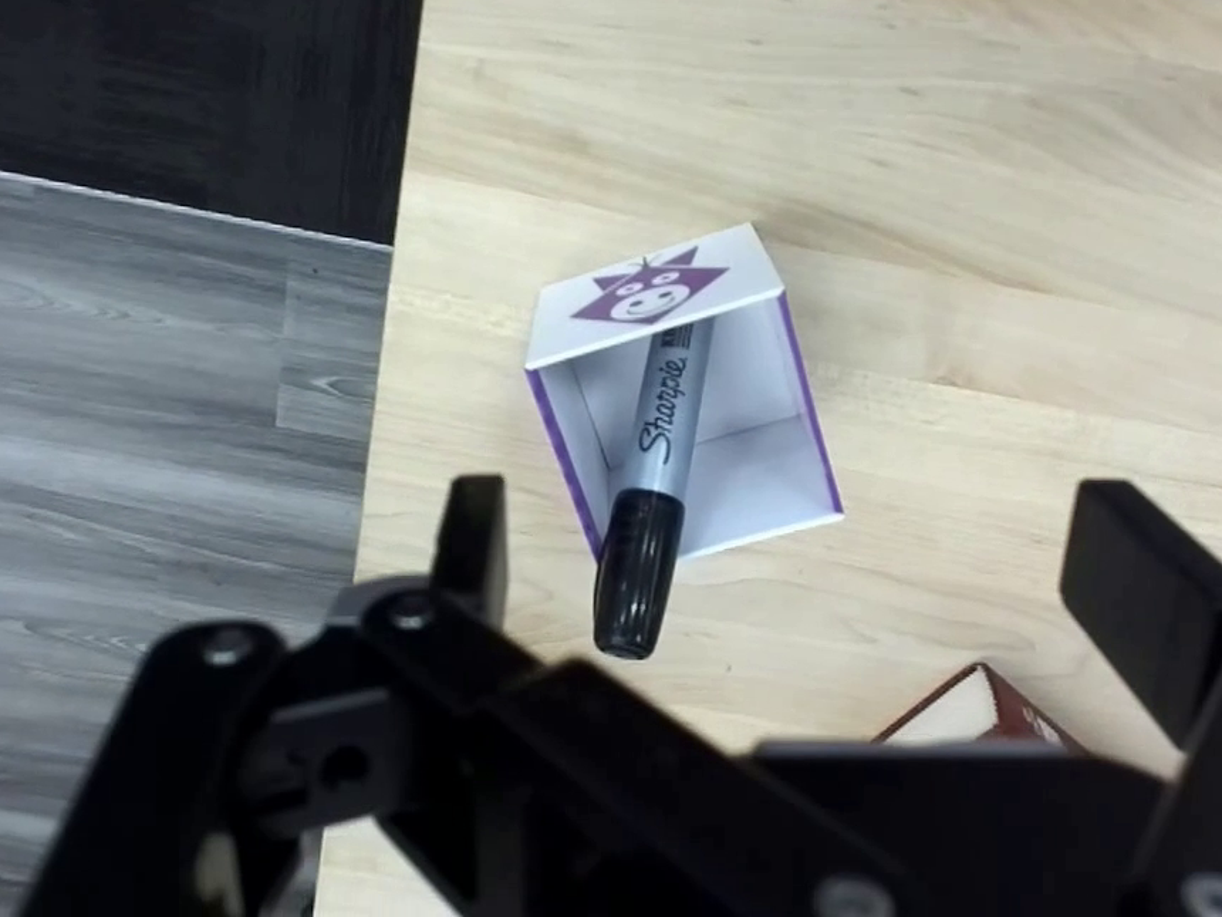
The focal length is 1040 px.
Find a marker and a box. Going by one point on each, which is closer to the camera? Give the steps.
Marker: pixel (641, 542), depth ~ 31.8 cm
Box: pixel (762, 474), depth ~ 36.7 cm
Depths: 31.8 < 36.7
Closer to the camera: marker
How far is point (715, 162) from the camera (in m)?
0.36
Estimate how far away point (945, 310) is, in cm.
38.5
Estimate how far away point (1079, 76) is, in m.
0.35
